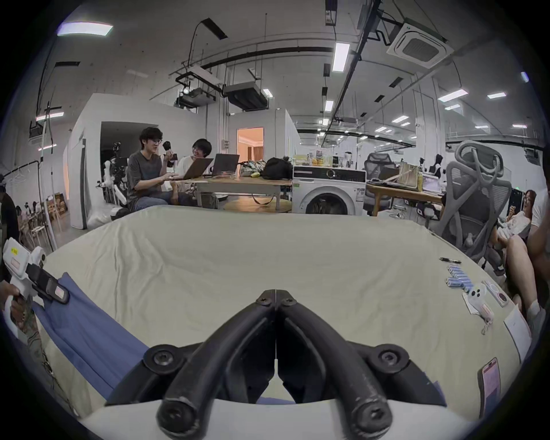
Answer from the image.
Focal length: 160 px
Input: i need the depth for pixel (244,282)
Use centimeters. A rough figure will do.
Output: 37 cm.
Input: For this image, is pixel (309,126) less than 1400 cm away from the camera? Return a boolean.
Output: True
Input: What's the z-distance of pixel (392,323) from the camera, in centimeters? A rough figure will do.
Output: Depth: 22 cm.
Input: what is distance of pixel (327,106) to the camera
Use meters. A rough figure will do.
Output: Pixel (327,106) sits about 5.35 m away.
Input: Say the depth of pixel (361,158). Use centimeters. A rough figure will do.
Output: It's 691 cm away.
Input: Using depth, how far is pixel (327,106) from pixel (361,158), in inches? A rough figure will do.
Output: The distance is about 120 in.
